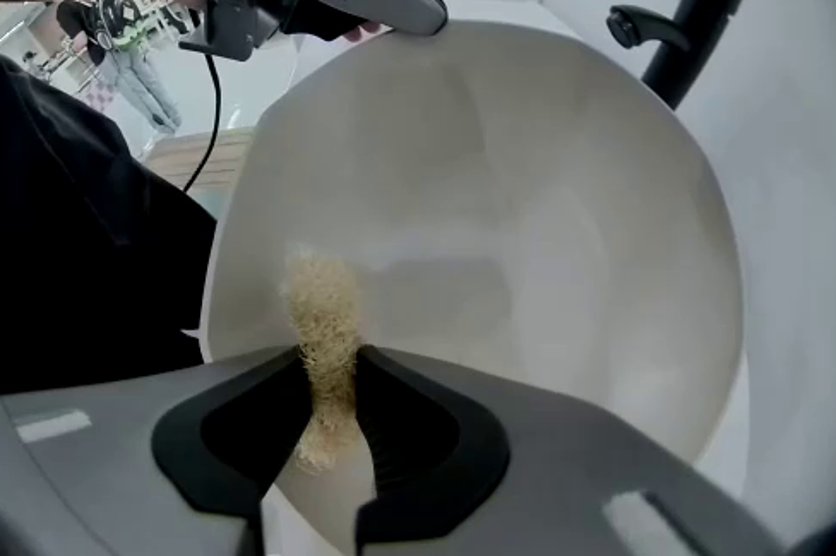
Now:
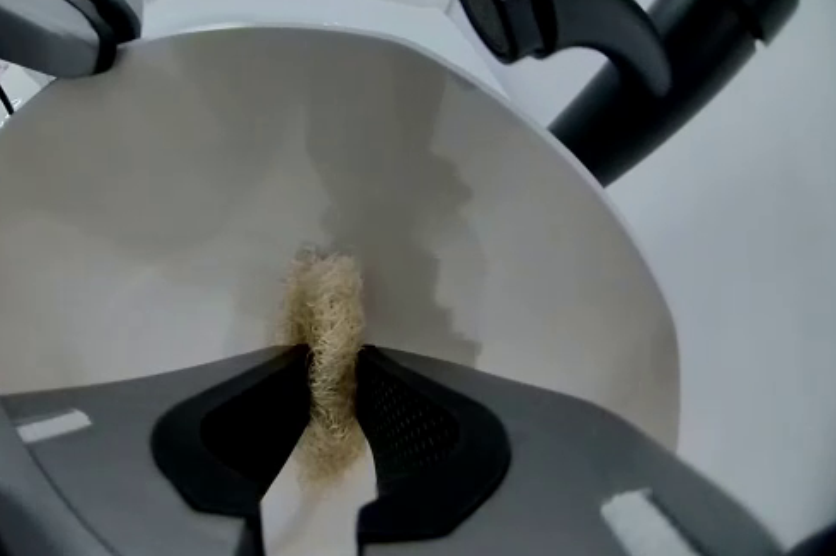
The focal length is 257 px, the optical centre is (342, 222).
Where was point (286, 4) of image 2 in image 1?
hidden
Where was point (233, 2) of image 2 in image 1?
hidden
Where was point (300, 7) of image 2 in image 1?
hidden
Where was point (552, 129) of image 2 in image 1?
[645, 77]
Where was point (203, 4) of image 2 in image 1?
hidden
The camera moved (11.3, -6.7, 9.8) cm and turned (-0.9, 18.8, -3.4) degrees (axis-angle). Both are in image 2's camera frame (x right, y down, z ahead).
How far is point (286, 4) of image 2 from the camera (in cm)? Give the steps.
In image 1: hidden, so can't triangulate
Depth ≈ 26.6 cm
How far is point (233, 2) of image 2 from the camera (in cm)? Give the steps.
In image 1: hidden, so can't triangulate
Depth ≈ 25.8 cm
